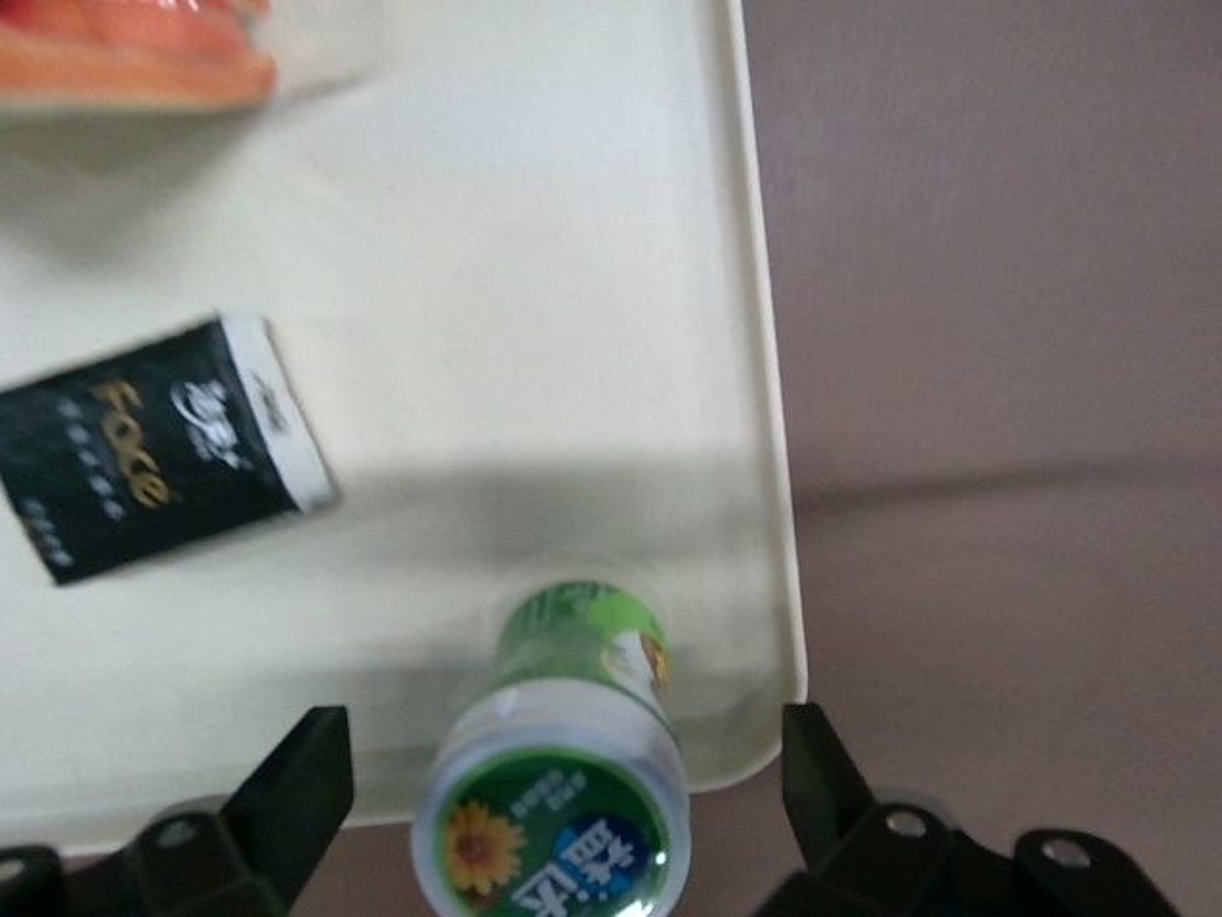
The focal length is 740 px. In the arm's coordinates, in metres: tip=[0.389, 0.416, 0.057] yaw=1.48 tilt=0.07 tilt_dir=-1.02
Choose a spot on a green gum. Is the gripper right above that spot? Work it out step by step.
Green gum: at (560, 767)
Going straight down, the gripper lands at: (573, 712)
Gap right in the picture ≈ 0.000 m
Gap up in the picture ≈ 0.000 m
Picture right, in the arm's axes = (cos(yaw), sin(yaw)) = (cos(1.48), sin(1.48)) = (0.091, 0.996)
Picture up, in the arm's axes = (-sin(yaw), cos(yaw)) = (-0.996, 0.091)
Move = gap right × picture right + gap up × picture up = 0.000 × (0.091, 0.996) + 0.000 × (-0.996, 0.091) = (0.000, 0.000) m
Target = tip + move = (0.389, 0.416) + (0.000, 0.000) = (0.389, 0.416) m
Distance to move = √(0.000² + 0.000²) = 0.000 m
Lined up (within 0.02 m)? 0.000 < 0.02, so yes
